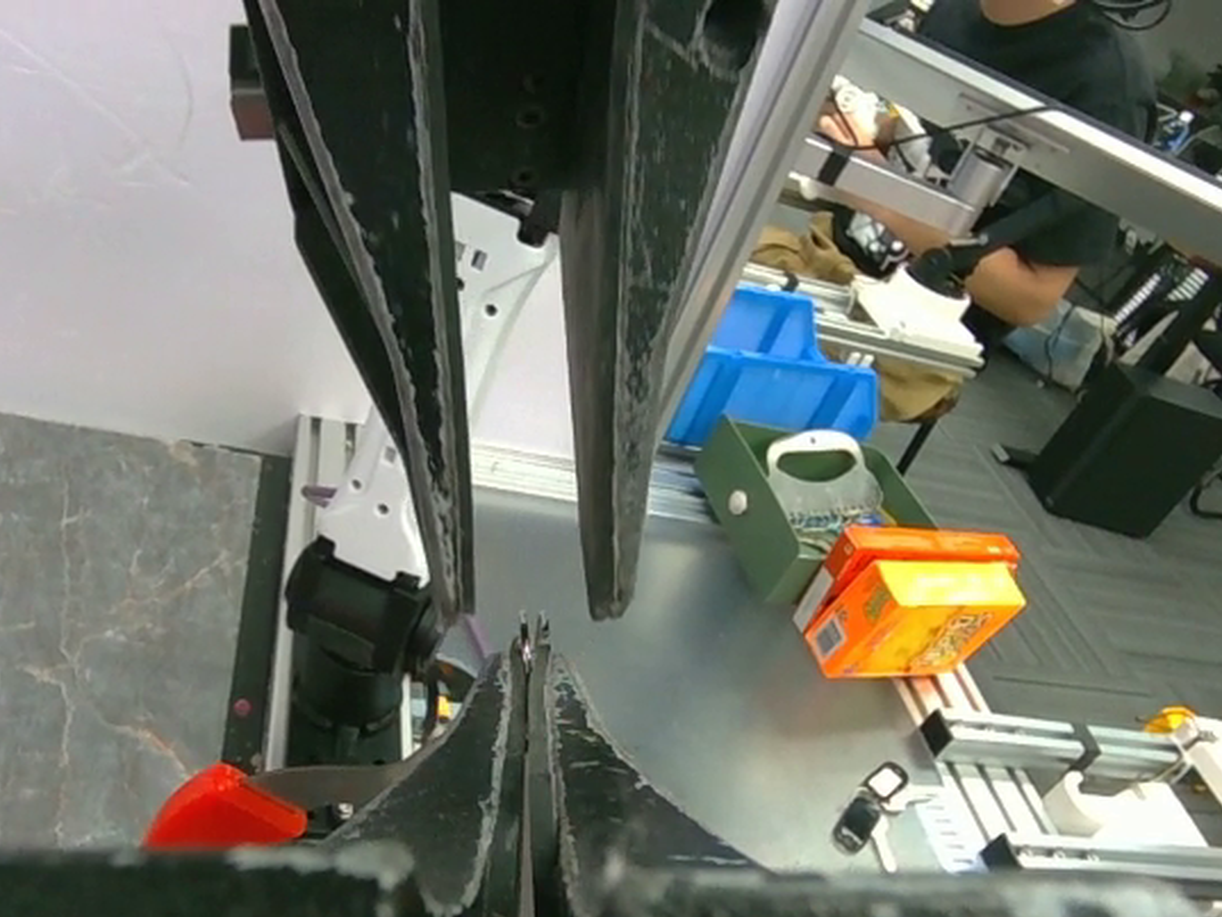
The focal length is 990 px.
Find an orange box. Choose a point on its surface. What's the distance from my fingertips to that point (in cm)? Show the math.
Where the fingertips would meet: at (529, 671), depth ≈ 14.9 cm
Orange box: at (918, 613), depth ≈ 74.4 cm
Ahead = object depth − fingertip depth = 74.4 − 14.9 = 59.5 cm
Right of the fingertips ≈ 28.7 cm
Down from the fingertips ≈ 3.1 cm
Straight-line distance = √(ahead² + right² + down²) = √(59.5² + 28.7² + 3.1²) = 66.1 cm
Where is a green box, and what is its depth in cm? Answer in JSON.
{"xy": [777, 558], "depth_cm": 82.5}
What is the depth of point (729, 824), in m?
0.656
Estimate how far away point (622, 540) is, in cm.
14.3
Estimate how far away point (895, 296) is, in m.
1.388
